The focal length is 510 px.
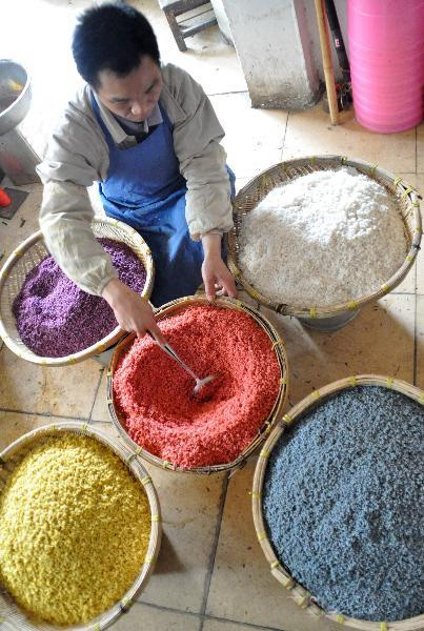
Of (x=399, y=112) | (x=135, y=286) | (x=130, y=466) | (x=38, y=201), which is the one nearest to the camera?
(x=130, y=466)

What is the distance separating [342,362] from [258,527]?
66 cm

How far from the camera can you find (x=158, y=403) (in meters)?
1.34

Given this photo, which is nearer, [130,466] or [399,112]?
[130,466]

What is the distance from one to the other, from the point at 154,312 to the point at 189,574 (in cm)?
73

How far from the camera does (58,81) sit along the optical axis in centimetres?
284

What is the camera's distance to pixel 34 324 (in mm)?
1587

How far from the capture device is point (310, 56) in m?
2.11

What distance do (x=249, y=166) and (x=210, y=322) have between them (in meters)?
1.02

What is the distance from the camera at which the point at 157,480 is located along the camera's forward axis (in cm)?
156

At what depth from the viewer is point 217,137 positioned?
4.76 ft

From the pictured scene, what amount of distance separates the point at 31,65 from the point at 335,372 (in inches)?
102

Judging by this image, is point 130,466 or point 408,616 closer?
point 408,616

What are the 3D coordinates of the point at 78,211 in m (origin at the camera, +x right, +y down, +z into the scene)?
(-0.35, -0.27, 1.35)

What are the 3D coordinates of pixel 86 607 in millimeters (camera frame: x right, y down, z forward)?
(-284, 663, 1154)

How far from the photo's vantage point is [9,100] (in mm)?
2332

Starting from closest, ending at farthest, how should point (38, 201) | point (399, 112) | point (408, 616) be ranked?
point (408, 616) < point (399, 112) < point (38, 201)

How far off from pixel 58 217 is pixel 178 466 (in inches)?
27.5

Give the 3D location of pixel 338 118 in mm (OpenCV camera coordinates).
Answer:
(534, -835, 2152)

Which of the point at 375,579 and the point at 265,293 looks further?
the point at 265,293

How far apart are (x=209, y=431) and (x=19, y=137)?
1.71 m

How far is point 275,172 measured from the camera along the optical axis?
1.60 m

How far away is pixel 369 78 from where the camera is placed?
73.1 inches
